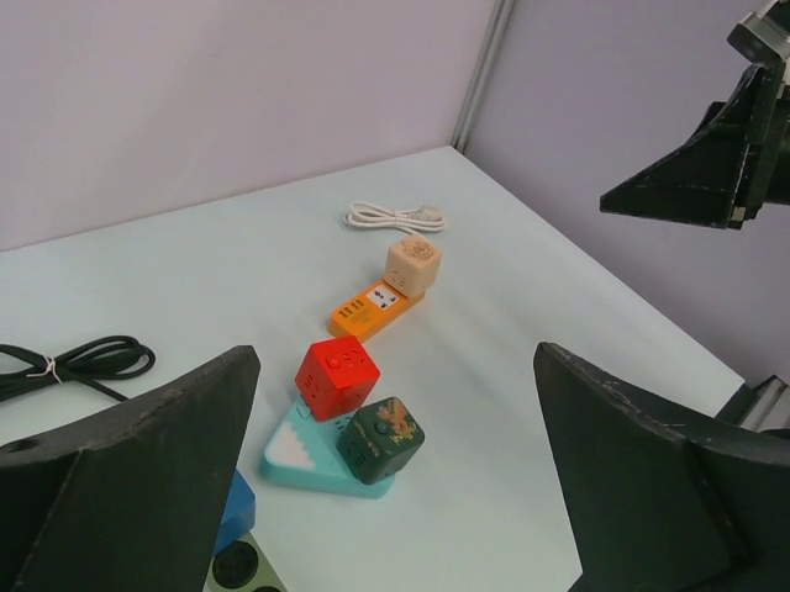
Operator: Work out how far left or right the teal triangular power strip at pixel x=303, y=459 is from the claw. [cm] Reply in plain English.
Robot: To be in line with the teal triangular power strip at pixel x=303, y=459, the fingertips should slide 9.2 cm to the left.
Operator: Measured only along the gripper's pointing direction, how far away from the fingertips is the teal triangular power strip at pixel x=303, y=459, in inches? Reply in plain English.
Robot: The axial distance from the jaws to the teal triangular power strip at pixel x=303, y=459 is 3.9 in.
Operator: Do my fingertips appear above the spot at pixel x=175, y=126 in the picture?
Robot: No.
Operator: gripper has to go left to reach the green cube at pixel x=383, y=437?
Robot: yes
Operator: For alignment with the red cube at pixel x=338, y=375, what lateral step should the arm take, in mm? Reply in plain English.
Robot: The left/right gap between the gripper fingers and the red cube at pixel x=338, y=375 measures 58 mm to the left.
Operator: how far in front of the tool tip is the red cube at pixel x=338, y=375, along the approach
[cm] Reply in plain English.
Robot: In the gripper's forward direction, the gap from the tips to the red cube at pixel x=338, y=375 measures 16.7 cm.
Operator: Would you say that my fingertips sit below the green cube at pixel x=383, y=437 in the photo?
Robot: No.
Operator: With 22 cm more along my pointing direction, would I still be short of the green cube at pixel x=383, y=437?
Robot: no
